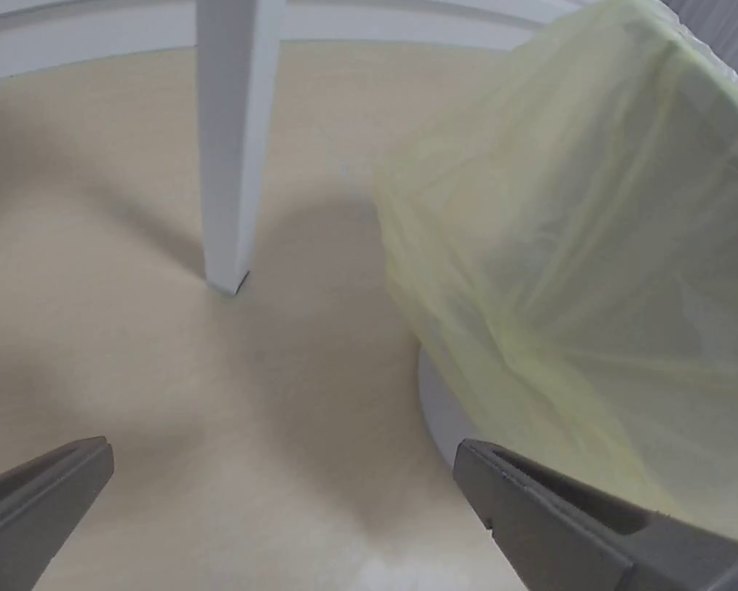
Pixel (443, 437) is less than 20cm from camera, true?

no

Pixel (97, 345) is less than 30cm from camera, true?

yes

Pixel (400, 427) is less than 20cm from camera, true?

no

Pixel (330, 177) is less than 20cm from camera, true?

no

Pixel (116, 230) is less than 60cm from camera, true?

yes

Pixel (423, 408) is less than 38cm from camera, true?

yes

